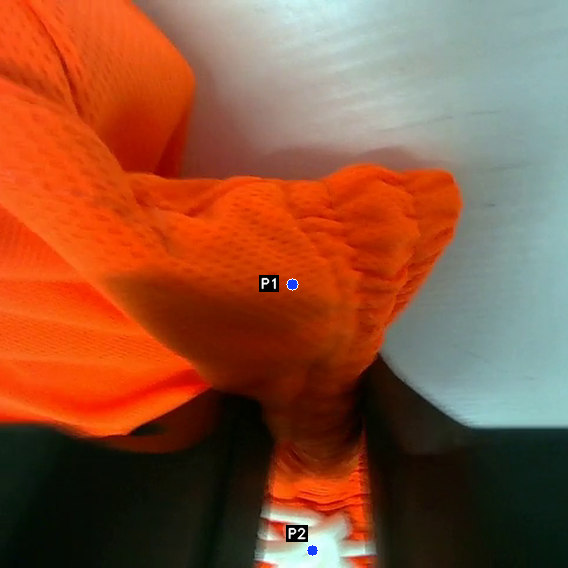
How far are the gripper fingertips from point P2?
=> 90 millimetres
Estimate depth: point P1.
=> 95 millimetres
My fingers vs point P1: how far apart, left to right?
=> 3 millimetres to the left
